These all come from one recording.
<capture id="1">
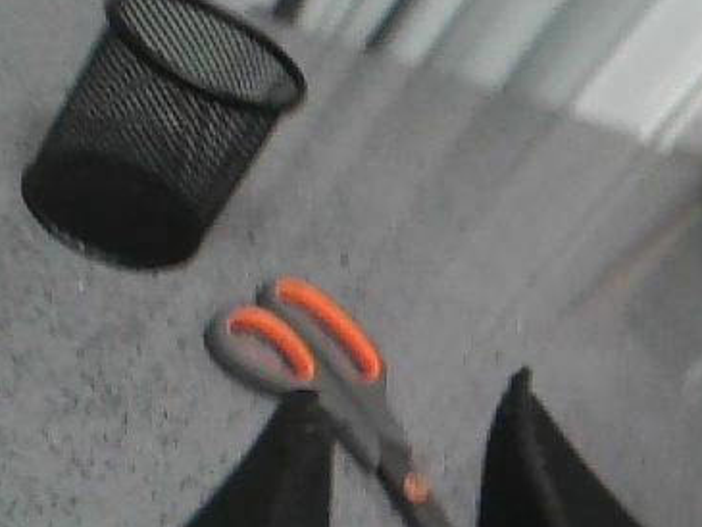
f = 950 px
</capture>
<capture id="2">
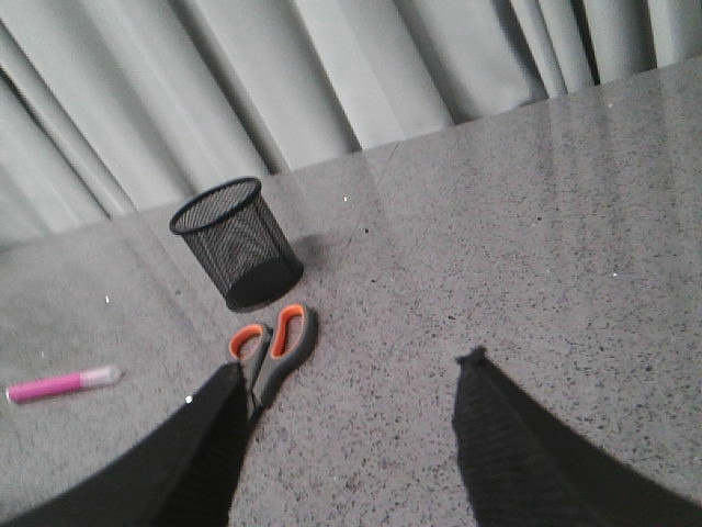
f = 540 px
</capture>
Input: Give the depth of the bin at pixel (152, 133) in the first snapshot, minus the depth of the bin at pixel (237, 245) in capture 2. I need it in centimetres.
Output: -9.6
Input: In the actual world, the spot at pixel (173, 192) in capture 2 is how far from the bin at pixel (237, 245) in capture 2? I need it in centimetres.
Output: 44.2
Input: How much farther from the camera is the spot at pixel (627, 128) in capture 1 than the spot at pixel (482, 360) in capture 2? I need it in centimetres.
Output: 93.4
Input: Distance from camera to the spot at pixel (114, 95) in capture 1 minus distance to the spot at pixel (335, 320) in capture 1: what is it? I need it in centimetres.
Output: -6.0
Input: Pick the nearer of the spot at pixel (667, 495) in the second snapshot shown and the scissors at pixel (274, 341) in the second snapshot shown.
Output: spot at pixel (667, 495) in the second snapshot shown
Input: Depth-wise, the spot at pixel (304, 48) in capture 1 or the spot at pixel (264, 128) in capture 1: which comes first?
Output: spot at pixel (264, 128) in capture 1
